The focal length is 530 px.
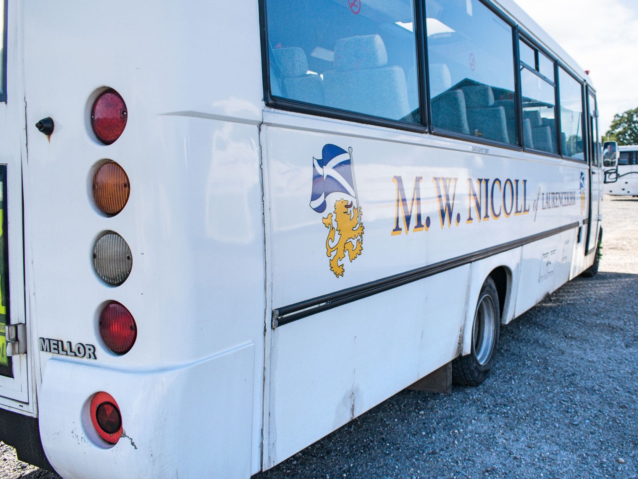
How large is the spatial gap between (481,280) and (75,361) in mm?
2704

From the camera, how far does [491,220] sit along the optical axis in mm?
3703

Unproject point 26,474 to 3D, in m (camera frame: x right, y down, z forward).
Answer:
(-1.48, 1.19, 2.71)

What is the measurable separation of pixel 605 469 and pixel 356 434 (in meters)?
1.39

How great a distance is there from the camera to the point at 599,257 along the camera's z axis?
8289 mm

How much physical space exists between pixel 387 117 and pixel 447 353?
5.22 feet

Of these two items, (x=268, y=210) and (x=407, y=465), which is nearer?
(x=268, y=210)

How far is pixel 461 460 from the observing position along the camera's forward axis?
2.94 metres

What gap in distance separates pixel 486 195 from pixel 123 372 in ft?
9.01

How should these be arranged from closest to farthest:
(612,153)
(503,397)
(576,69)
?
(503,397)
(576,69)
(612,153)

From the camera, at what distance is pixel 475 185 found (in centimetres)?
346

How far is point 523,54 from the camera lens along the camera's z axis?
4.37 m

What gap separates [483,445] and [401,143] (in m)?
1.85

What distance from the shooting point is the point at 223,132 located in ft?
5.55

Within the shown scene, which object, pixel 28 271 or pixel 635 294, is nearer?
pixel 28 271

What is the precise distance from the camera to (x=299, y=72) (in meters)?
2.11

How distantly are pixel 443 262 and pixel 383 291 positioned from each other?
71 centimetres

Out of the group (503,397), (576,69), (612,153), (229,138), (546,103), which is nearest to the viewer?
(229,138)

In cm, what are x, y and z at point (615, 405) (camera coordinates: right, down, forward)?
(208, 116, 364)

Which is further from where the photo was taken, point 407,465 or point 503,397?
point 503,397

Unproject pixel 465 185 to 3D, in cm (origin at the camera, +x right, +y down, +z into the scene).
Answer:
(93, -34, 331)

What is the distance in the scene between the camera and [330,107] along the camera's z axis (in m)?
2.22

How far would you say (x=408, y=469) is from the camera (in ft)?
9.32
